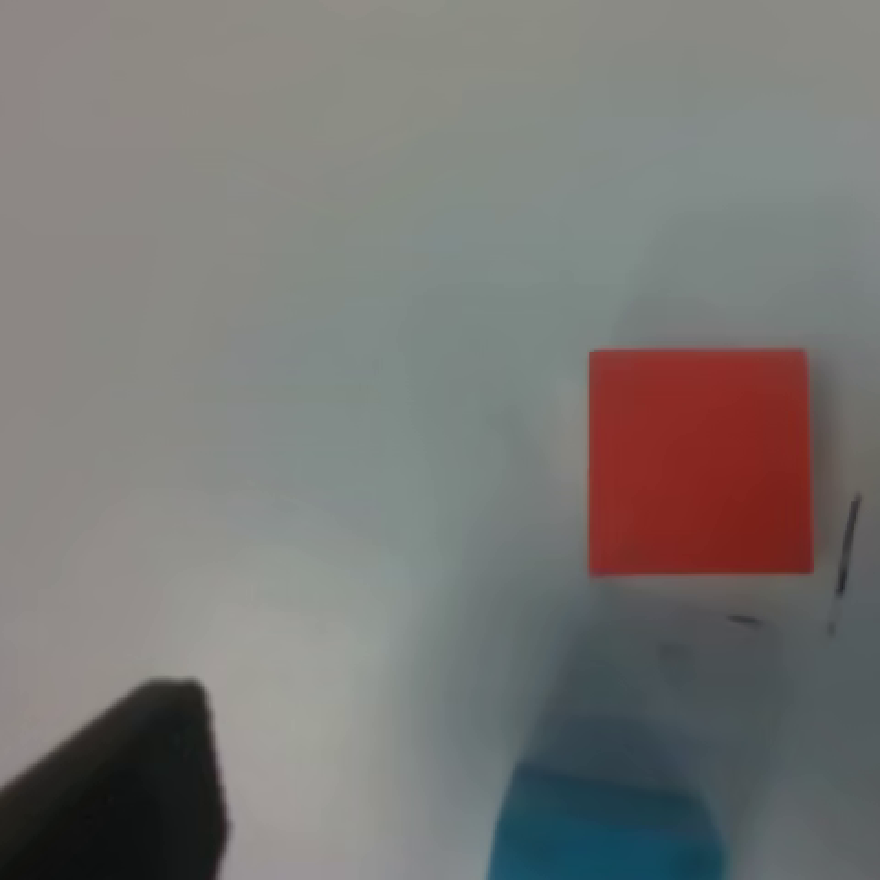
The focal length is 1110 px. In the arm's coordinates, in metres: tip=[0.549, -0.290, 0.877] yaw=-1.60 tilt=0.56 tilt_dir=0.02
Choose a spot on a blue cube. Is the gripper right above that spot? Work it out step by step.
Blue cube: pixel (609, 825)
Spot straight below the gripper: (593, 676)
Gap right in the picture ≈ 0.003 m
Gap up in the picture ≈ -0.023 m
Picture right, in the arm's axes = (cos(yaw), sin(yaw)) = (cos(-1.60), sin(-1.60)) = (-0.029, -1.000)
Picture up, in the arm's axes = (-sin(yaw), cos(yaw)) = (1.000, -0.029)
Move = gap right × picture right + gap up × picture up = 0.003 × (-0.029, -1.000) + (-0.023) × (1.000, -0.029) = (-0.023, -0.002) m
Goal = tip + move = (0.549, -0.290) + (-0.023, -0.002) = (0.526, -0.292) m
Length of the move = √((-0.023)² + (-0.002)²) = 0.023 m
Lined up (within 0.02 m)? 0.023 ≥ 0.02, so no
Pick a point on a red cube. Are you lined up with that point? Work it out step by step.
Red cube: pixel (699, 464)
Spot straight below the gripper: (593, 676)
Gap right in the picture ≈ 0.018 m
Gap up in the picture ≈ 0.038 m
Picture right, in the arm's axes = (cos(yaw), sin(yaw)) = (cos(-1.60), sin(-1.60)) = (-0.029, -1.000)
Picture up, in the arm's axes = (-sin(yaw), cos(yaw)) = (1.000, -0.029)
Move = gap right × picture right + gap up × picture up = 0.018 × (-0.029, -1.000) + 0.038 × (1.000, -0.029) = (0.037, -0.019) m
Goal = tip + move = (0.549, -0.290) + (0.037, -0.019) = (0.586, -0.309) m
Length of the move = √(0.037² + (-0.019)²) = 0.042 m
Lined up (within 0.02 m)? 0.042 ≥ 0.02, so no
